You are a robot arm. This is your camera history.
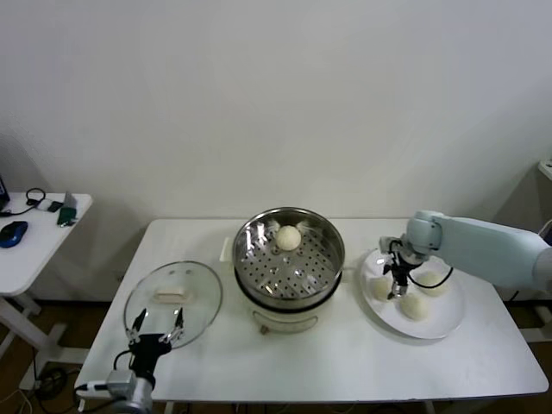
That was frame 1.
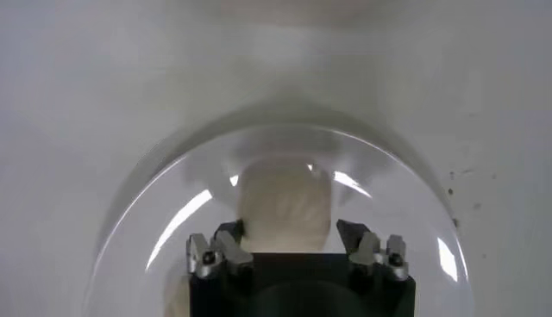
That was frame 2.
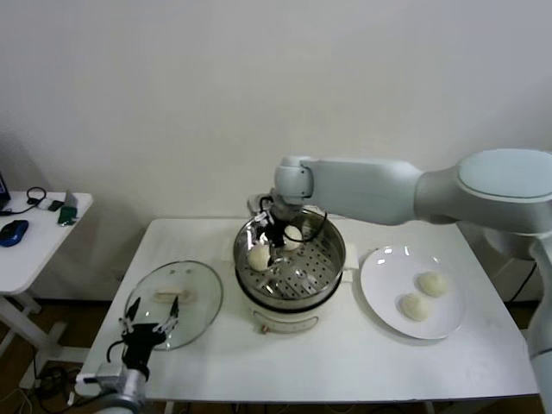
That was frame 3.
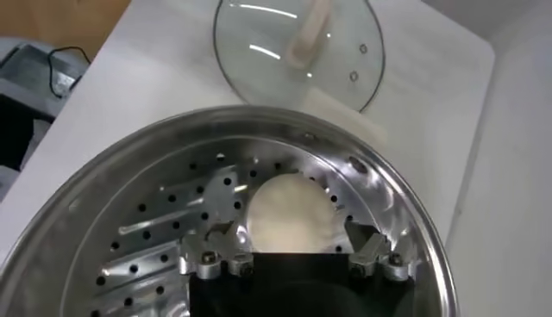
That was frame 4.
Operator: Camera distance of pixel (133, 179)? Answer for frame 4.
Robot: 23.2 centimetres
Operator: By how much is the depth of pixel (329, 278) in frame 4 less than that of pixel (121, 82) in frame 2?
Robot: 9.1 centimetres
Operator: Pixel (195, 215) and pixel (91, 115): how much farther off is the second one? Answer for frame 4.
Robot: 13.7 centimetres
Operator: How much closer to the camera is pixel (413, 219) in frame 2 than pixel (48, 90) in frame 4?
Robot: 63.0 centimetres
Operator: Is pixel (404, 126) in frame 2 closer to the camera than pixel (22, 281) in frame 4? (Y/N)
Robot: N
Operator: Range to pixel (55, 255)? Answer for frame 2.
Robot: 23.1 centimetres
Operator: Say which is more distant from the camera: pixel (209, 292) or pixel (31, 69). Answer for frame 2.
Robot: pixel (31, 69)
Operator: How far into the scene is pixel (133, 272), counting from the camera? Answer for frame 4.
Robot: 23.1 centimetres
